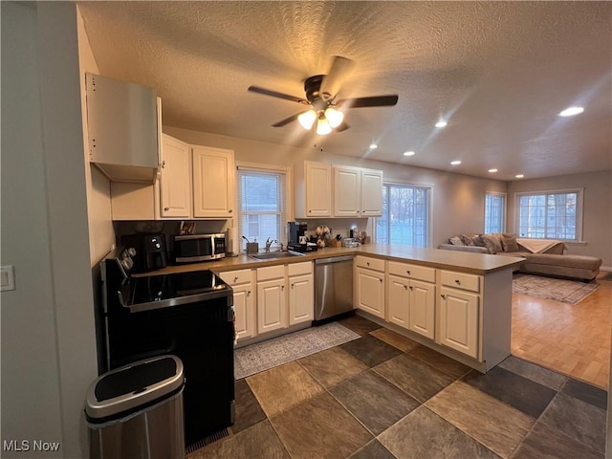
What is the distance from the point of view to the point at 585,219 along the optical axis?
6492 millimetres

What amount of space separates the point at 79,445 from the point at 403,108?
132 inches

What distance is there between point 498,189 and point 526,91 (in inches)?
254

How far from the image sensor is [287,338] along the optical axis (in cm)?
289

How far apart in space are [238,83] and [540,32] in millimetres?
1956

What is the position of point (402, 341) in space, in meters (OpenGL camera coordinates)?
(1.05, -1.23, -2.78)

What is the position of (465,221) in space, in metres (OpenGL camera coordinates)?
(4.01, 0.20, -6.40)

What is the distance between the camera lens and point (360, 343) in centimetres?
274

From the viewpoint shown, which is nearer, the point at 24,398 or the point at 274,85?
the point at 24,398

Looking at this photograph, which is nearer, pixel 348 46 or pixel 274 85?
pixel 348 46

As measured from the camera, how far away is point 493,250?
19.7 ft

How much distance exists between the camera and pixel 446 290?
7.88ft

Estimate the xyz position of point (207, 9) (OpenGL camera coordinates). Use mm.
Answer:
(-503, 1120, -1291)

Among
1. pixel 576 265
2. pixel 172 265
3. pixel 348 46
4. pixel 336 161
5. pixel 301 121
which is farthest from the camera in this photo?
pixel 576 265

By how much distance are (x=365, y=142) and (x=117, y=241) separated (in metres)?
3.23

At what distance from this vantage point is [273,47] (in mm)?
1577

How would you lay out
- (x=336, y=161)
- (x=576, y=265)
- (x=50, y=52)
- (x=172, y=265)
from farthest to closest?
(x=576, y=265) > (x=336, y=161) > (x=172, y=265) > (x=50, y=52)

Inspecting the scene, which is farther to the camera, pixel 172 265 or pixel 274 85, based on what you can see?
pixel 172 265

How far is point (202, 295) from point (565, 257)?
7135mm

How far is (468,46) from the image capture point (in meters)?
1.58

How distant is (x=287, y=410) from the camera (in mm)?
1828

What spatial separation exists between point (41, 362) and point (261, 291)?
1653 millimetres

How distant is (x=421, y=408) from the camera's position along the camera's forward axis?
1.82 m
